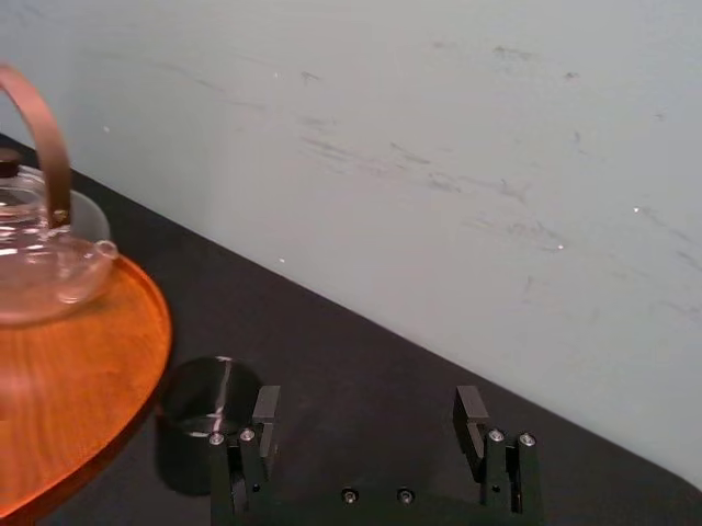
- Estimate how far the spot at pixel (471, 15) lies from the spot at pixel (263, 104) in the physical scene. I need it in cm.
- 21.5 cm
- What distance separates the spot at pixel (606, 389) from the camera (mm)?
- 398 mm
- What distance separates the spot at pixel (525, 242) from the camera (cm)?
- 38.3 cm
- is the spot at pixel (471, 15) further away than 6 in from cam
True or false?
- true
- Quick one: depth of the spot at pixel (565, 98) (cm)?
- 33.3 cm
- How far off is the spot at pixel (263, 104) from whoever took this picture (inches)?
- 17.5 in
